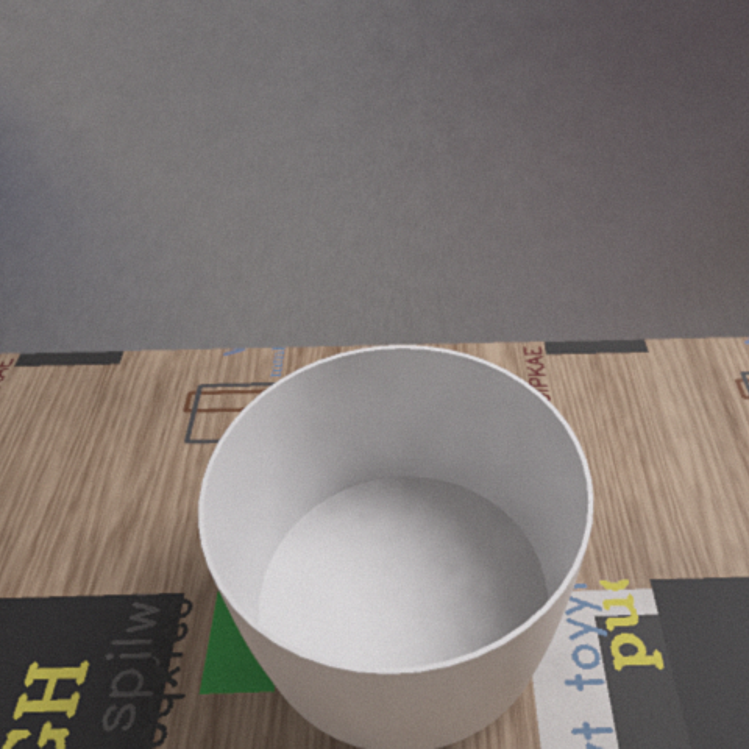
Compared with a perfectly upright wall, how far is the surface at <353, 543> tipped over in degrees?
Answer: 90 degrees
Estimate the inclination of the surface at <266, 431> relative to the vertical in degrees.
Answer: 2 degrees
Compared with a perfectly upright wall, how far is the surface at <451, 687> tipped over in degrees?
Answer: 2 degrees
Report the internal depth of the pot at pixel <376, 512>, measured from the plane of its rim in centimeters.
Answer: 8 cm
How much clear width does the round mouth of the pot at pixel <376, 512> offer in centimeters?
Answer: 13 cm
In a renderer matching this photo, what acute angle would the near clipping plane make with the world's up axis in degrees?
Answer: 46 degrees
